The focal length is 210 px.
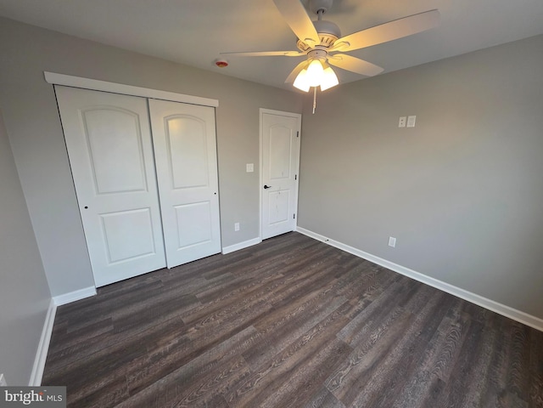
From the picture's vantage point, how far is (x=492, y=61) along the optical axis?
1.80 m

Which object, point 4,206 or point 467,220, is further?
point 467,220

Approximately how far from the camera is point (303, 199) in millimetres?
3672

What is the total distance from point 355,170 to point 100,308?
10.4 ft

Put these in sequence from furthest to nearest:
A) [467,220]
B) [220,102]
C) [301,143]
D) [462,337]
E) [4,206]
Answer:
[301,143] > [220,102] > [467,220] > [462,337] > [4,206]

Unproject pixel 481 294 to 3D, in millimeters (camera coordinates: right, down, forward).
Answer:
(2040, 878, 2066)

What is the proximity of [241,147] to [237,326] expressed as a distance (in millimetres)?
2102

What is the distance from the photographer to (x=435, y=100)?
2119 mm

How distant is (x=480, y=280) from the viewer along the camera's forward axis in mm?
2061

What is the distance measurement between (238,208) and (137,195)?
1.26 meters

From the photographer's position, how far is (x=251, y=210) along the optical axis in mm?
3229

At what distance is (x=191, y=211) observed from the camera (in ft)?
8.72

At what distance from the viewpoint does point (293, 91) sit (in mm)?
3240

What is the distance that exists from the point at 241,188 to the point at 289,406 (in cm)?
234

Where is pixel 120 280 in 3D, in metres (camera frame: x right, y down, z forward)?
(-1.65, 0.83, 2.34)

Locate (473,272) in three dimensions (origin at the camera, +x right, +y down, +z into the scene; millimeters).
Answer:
(1986, 673, 2096)

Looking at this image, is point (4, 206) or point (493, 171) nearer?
point (4, 206)

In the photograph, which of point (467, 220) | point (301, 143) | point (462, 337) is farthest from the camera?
point (301, 143)

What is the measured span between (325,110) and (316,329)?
2766 mm

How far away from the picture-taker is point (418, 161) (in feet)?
7.57

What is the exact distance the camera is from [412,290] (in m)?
2.28

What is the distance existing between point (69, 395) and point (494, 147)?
3.59m

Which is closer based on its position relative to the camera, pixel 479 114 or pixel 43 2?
pixel 43 2
